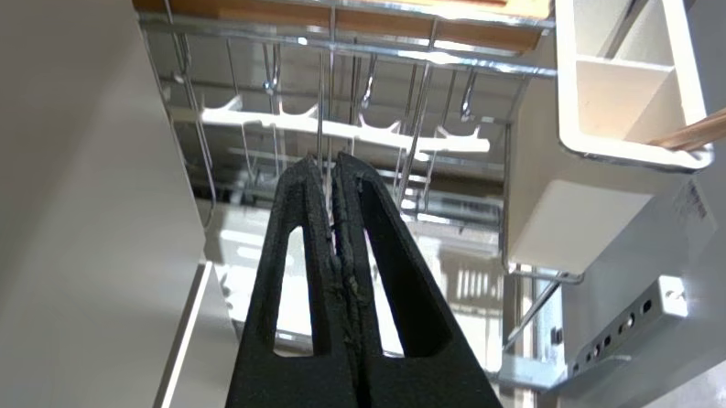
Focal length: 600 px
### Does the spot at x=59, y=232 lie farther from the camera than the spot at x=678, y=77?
no

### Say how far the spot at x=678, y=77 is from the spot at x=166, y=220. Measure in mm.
331 mm

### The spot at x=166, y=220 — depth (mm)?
368 mm

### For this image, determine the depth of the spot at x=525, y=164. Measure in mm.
486 mm

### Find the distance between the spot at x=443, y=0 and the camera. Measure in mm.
434 mm

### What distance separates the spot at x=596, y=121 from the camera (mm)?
436 mm

